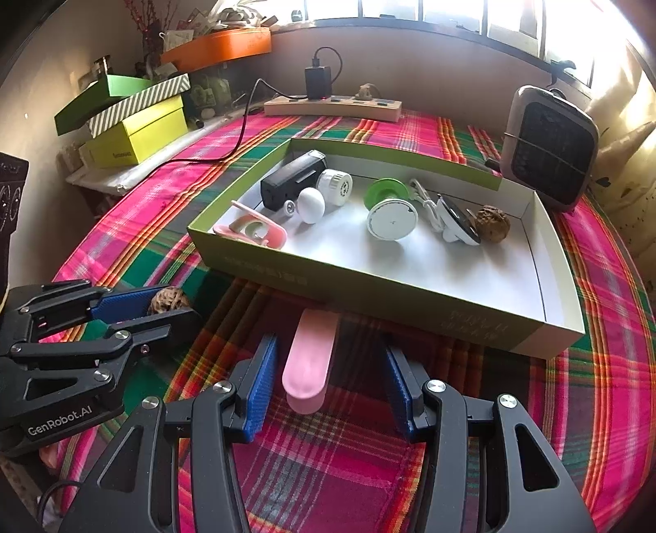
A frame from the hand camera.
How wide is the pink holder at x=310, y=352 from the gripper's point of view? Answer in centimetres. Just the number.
1.8
